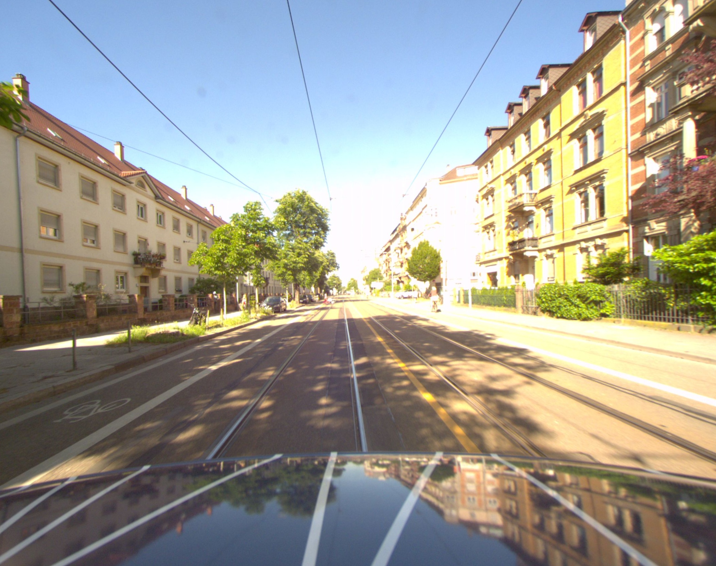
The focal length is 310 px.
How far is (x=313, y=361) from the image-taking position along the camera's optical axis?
7.61 m

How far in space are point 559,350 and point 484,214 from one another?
29.7 m

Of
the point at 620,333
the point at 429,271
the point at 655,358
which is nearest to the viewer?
the point at 655,358

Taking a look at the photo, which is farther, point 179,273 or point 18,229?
point 179,273

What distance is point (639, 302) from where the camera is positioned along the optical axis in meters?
11.9

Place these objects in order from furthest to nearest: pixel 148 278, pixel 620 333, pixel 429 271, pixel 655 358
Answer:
1. pixel 429 271
2. pixel 148 278
3. pixel 620 333
4. pixel 655 358

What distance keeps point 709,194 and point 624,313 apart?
4.47 meters

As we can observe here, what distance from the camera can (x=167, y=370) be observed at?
7099 millimetres

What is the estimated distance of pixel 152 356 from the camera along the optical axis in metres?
8.08

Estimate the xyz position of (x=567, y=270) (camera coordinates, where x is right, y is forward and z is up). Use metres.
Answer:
(14.36, 22.91, 0.81)

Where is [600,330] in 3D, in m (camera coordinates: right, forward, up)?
(7.88, 10.85, -1.58)

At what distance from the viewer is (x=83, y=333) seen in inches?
449

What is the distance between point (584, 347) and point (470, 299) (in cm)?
1530

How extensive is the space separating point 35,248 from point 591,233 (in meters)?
32.1

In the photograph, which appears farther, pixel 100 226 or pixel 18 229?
pixel 100 226

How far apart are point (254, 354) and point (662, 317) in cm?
1389

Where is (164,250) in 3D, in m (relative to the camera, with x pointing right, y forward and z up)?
(-18.01, 27.67, 2.96)

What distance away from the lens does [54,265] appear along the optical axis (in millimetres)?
16378

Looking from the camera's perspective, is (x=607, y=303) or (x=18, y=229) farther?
(x=18, y=229)

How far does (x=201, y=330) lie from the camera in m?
12.6

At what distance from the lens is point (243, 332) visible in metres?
14.3

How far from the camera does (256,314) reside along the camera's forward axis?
68.0 feet

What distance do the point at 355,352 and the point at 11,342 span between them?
10.6 m
